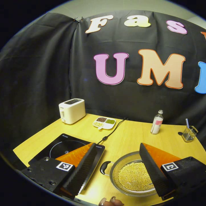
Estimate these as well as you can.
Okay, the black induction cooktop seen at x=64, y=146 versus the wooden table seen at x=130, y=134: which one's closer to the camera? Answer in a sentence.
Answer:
Weighing the black induction cooktop seen at x=64, y=146 against the wooden table seen at x=130, y=134 for camera distance, the nearer is the black induction cooktop.
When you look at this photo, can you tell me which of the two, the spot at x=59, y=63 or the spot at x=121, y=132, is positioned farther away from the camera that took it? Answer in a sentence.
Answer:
Between the spot at x=59, y=63 and the spot at x=121, y=132, the greater distance from the camera belongs to the spot at x=59, y=63.
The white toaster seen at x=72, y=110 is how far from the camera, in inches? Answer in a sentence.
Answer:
From the lens, the white toaster seen at x=72, y=110 is about 24.9 inches away.
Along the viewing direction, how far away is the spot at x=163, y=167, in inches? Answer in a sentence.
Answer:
Along the camera's viewing axis, the spot at x=163, y=167 is 2.1 inches out.
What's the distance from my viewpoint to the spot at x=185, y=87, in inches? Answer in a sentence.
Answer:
Measured from the camera, the spot at x=185, y=87 is 17.1 inches away.
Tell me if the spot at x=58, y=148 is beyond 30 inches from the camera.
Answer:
no
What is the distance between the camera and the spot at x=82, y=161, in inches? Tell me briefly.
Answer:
The spot at x=82, y=161 sits 3.6 inches from the camera.
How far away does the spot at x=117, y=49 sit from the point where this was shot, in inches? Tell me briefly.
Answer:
The spot at x=117, y=49 is at a depth of 22.9 inches.
